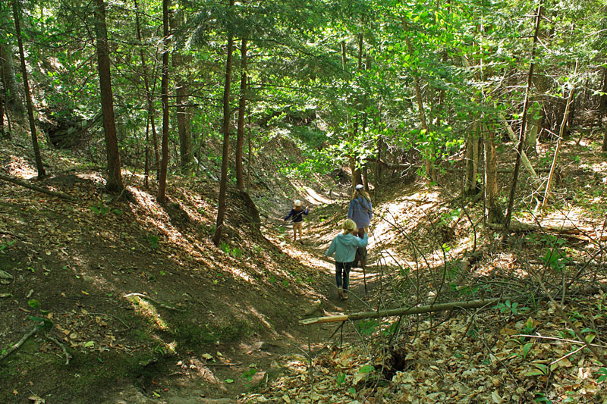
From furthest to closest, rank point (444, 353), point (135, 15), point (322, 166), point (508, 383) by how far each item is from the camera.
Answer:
point (322, 166) → point (135, 15) → point (444, 353) → point (508, 383)

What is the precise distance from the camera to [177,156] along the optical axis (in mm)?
16906

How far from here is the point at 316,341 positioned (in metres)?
6.75

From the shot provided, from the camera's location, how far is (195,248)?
8734 mm

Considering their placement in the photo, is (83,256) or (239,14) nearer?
(83,256)

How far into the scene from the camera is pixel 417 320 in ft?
14.6

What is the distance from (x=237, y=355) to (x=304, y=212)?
8.16m

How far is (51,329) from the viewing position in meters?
4.65

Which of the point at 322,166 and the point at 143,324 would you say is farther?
the point at 322,166

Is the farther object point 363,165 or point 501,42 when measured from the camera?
point 363,165

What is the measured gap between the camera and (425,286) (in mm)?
5102

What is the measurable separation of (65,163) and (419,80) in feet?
40.4

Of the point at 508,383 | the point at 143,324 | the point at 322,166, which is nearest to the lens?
the point at 508,383

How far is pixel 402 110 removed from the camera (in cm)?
1518

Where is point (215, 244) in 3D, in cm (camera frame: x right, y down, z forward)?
(-222, 107, 945)

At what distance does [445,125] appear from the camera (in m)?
10.2

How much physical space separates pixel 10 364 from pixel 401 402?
166 inches

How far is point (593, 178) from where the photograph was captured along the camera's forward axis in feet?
41.8

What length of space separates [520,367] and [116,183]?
8.26m

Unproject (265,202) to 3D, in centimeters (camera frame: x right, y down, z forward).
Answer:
(-217, 0, 2117)

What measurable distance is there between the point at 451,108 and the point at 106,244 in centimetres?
957

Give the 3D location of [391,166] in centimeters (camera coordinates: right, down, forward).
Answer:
(399, -162, 1700)

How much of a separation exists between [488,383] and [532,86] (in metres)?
6.31
